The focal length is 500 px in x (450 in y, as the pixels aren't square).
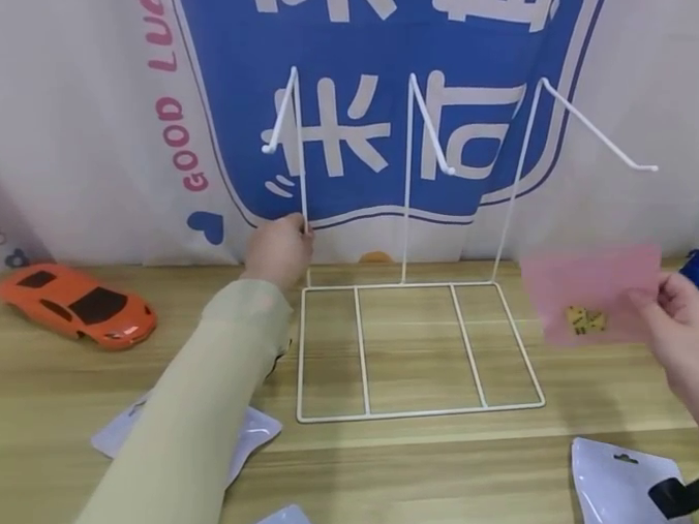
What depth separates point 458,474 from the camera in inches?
16.94

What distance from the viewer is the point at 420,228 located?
25.06 inches

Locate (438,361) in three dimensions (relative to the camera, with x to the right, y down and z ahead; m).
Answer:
(0.099, 0.123, 0.539)

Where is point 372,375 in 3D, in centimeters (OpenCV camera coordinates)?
(2.5, 13.5, 52.6)

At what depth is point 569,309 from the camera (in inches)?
16.73

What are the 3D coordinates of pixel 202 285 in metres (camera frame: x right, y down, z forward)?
(-0.179, 0.034, 0.638)

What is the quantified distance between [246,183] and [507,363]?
0.363 meters

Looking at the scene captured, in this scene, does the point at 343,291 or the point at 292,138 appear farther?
the point at 343,291

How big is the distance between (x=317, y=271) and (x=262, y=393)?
0.199 m

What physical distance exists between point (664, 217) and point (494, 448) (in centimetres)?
38.9

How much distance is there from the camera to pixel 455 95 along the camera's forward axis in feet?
1.639

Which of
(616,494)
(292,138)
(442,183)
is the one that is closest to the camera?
(616,494)

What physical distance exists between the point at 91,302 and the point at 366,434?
0.338 metres

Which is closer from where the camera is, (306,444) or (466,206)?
(306,444)

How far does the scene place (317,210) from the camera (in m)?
0.606

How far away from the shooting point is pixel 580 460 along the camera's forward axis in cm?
43.0

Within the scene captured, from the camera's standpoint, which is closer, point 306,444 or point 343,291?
point 306,444

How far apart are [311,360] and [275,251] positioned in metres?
0.139

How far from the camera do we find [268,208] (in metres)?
0.586

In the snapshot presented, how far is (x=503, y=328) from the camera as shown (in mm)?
576

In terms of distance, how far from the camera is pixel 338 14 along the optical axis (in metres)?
0.437

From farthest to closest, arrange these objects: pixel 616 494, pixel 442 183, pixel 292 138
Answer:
pixel 442 183 → pixel 292 138 → pixel 616 494

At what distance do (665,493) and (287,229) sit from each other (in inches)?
16.77
